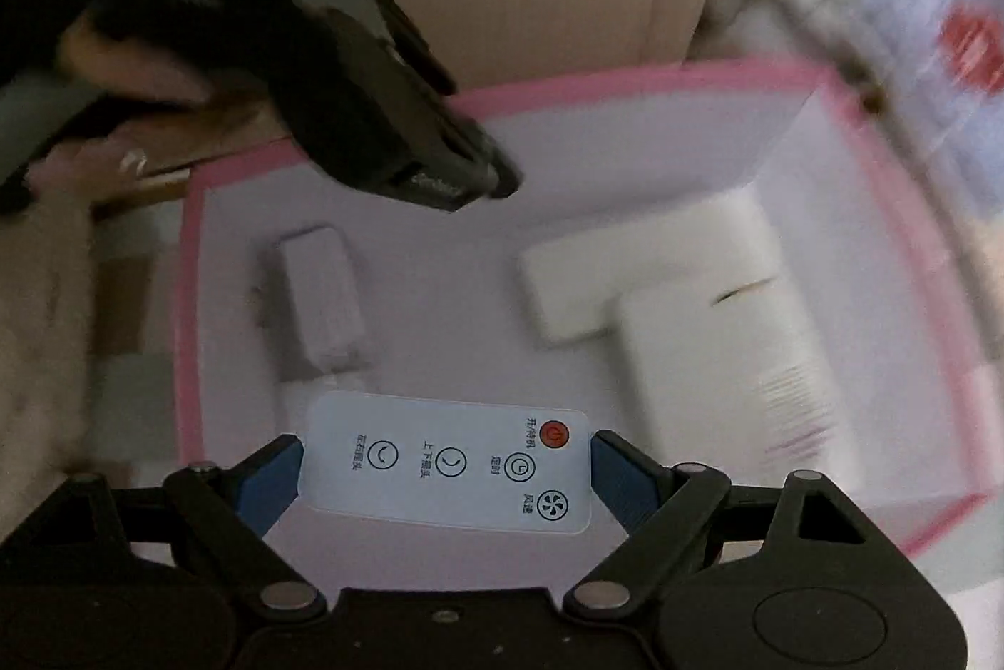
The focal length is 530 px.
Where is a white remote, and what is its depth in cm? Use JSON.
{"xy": [460, 466], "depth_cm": 12.3}
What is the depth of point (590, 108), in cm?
19.0
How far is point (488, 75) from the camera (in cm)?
28.3
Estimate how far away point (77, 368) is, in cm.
25.8
